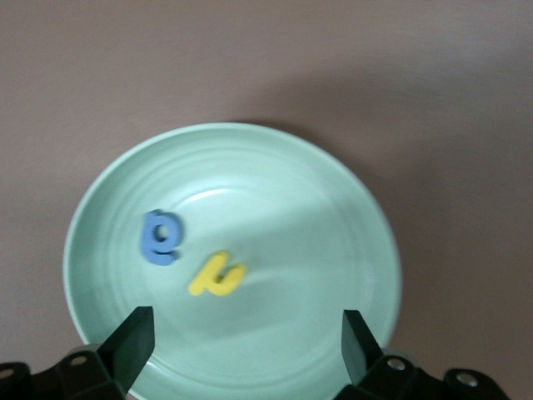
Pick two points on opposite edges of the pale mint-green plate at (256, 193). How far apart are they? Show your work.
Actual span ~ 19.5 cm
Opposite edges: (64, 261), (398, 261)
Span in the image = 398 - 64 = 334 px
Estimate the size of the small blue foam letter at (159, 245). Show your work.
Actual span ~ 3.5 cm
Opposite edges: (156, 264), (165, 212)
Span in the image = sqrt((165 - 156)**2 + (264 - 212)**2) = 53 px
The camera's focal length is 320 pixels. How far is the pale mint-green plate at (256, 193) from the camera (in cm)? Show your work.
Distance = focal length * actual span / span in the image = 320 * 19.5 / 334 = 18.7 cm
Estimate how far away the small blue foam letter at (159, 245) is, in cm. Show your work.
Distance = focal length * actual span / span in the image = 320 * 3.5 / 53 = 21.1 cm
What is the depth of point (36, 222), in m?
0.214
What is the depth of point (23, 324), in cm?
23.3
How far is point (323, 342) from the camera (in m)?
0.216
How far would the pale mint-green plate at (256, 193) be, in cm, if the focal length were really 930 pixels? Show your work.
Distance = focal length * actual span / span in the image = 930 * 19.5 / 334 = 54.3 cm
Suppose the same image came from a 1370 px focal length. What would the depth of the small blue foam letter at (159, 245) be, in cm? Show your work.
Distance = focal length * actual span / span in the image = 1370 * 3.5 / 53 = 90.5 cm
